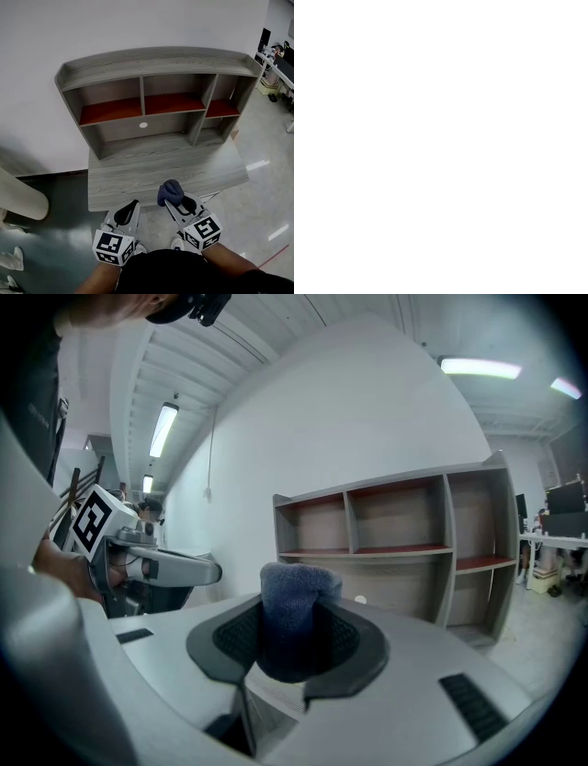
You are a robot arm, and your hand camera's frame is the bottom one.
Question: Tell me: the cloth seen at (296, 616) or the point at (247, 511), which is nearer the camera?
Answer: That's the cloth seen at (296, 616).

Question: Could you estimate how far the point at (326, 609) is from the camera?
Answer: Around 3.2 inches.

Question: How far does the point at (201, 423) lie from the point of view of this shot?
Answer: Close to 66.4 inches.

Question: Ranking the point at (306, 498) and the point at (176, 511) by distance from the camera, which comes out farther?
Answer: It's the point at (176, 511).

